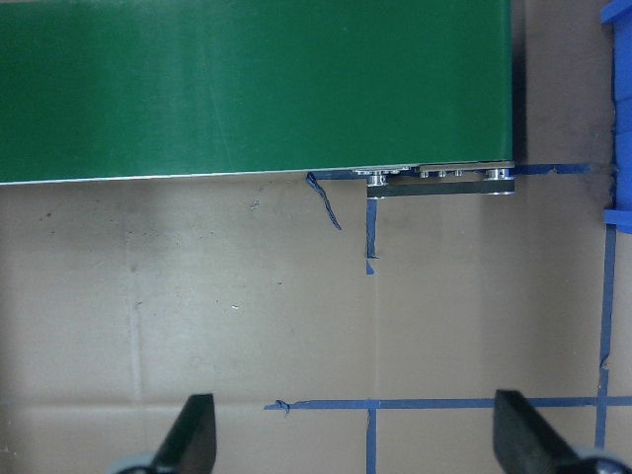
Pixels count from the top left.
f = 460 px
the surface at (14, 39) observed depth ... 38.6 centimeters
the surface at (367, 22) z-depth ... 37.6 centimeters
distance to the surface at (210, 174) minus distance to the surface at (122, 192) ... -7.6 centimeters
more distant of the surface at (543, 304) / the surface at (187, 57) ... the surface at (543, 304)
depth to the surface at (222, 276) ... 47.1 centimeters
